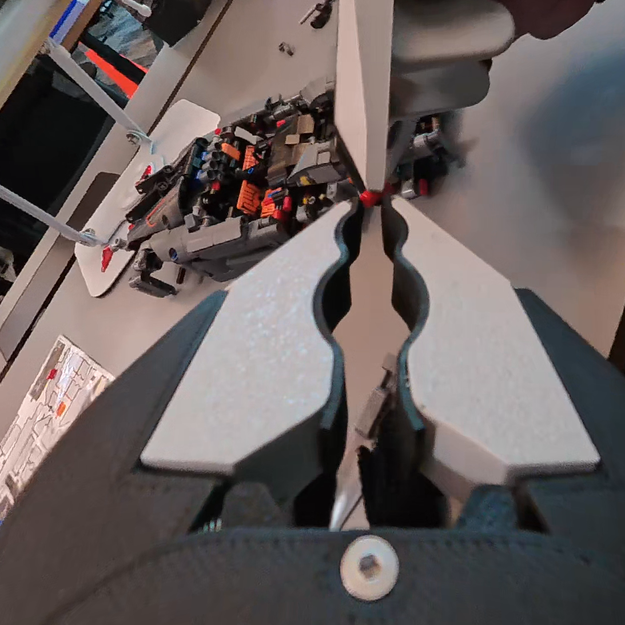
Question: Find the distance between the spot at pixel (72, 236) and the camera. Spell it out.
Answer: fifty-one centimetres

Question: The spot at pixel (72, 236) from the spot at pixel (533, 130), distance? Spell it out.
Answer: forty-six centimetres

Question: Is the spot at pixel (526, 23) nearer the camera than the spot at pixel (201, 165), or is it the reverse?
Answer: the spot at pixel (526, 23)

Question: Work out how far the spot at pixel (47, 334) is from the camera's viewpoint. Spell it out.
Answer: fifty-six centimetres

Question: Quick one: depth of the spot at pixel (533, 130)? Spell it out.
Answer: twenty-one centimetres

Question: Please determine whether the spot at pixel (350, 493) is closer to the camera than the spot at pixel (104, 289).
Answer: yes

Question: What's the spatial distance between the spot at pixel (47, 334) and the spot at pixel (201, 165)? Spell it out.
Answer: thirty-three centimetres

